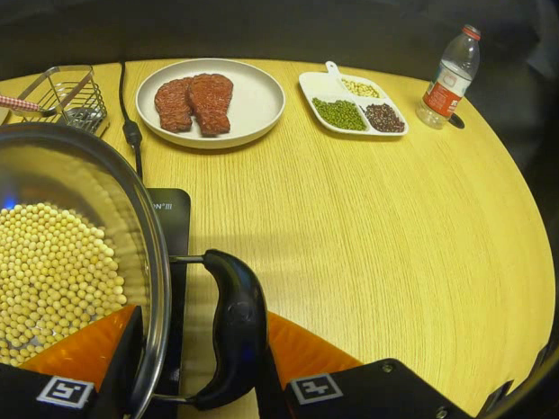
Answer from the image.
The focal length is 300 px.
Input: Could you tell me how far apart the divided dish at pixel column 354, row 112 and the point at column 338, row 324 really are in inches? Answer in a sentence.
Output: As the crow flies, the divided dish at pixel column 354, row 112 to the point at column 338, row 324 is 12.8 inches.
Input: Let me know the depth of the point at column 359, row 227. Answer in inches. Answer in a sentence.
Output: The photo places the point at column 359, row 227 at a depth of 12.5 inches.
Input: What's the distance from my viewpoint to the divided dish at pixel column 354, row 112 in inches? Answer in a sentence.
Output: The distance between the lens and the divided dish at pixel column 354, row 112 is 16.1 inches.
